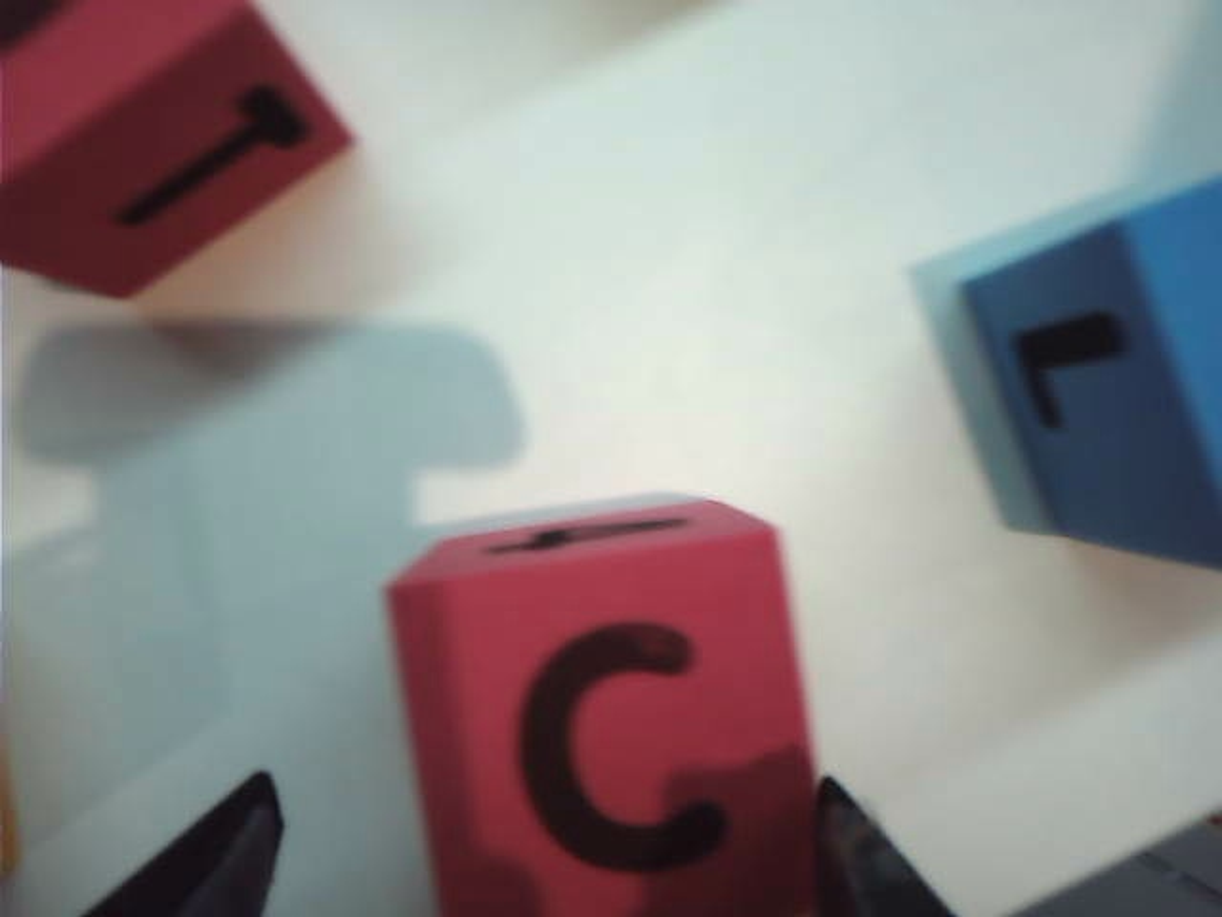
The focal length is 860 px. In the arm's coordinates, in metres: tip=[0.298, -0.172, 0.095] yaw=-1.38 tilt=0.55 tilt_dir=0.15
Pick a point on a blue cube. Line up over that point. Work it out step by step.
Blue cube: at (1100, 325)
Where the gripper would land: (550, 767)
Gap right in the image ≈ 0.077 m
Gap up in the image ≈ 0.061 m
Image right, in the arm's axes = (cos(yaw), sin(yaw)) = (cos(-1.38), sin(-1.38)) = (0.190, -0.982)
Image up, in the arm's axes = (-sin(yaw), cos(yaw)) = (0.982, 0.190)
Move = gap right × image right + gap up × image up = 0.077 × (0.190, -0.982) + 0.061 × (0.982, 0.190) = (0.075, -0.064) m
Goal = tip + move = (0.298, -0.172) + (0.075, -0.064) = (0.373, -0.236) m
Length of the move = √(0.075² + (-0.064)²) = 0.099 m
Already lined up (within 0.02 m)? 0.099 ≥ 0.02, so no
